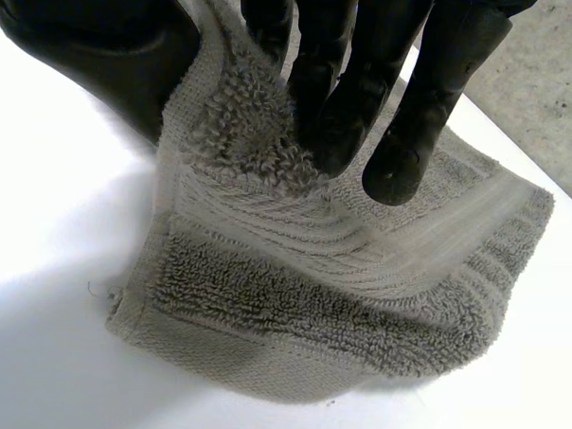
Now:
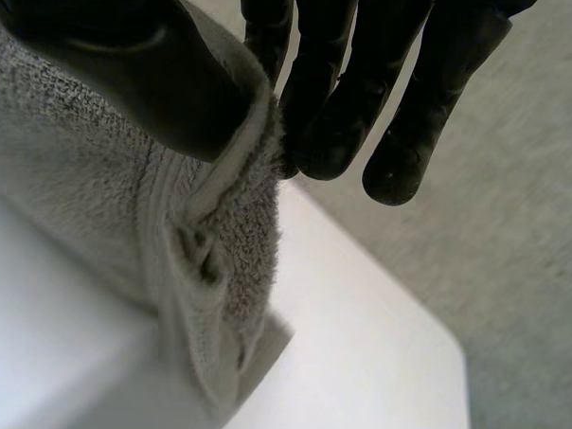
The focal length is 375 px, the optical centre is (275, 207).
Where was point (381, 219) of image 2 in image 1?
out of view
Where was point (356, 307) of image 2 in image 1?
out of view
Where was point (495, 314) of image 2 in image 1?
out of view
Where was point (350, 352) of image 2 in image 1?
out of view
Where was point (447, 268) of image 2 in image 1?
out of view
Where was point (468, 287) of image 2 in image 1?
out of view
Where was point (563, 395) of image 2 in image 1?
out of view
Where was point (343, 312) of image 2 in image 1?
out of view
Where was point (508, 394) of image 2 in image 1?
out of view
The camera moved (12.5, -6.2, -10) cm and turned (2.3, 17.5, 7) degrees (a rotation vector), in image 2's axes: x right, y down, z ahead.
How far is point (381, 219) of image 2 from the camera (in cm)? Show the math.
Same point in image 1: out of view, so can't triangulate
Depth ≈ 70.7 cm
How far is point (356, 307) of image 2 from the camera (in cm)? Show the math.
Same point in image 1: out of view, so can't triangulate
Depth ≈ 61.9 cm
